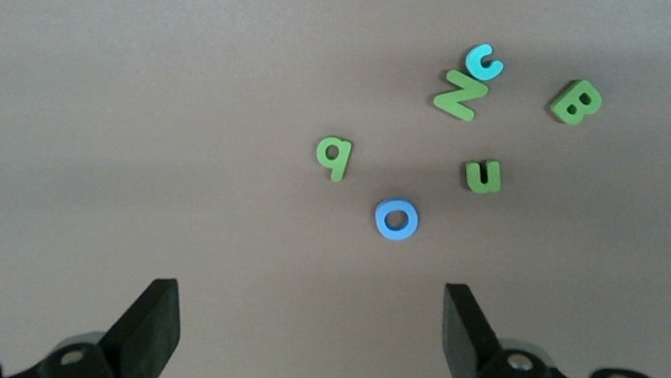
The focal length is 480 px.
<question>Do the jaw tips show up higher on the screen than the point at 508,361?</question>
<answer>Yes.</answer>
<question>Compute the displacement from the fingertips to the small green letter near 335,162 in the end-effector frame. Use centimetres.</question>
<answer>The move is 0.6 cm right, 1.9 cm up and 19.9 cm forward.</answer>
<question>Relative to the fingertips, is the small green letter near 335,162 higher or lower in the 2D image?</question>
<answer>The small green letter near 335,162 is higher in the 2D image.</answer>
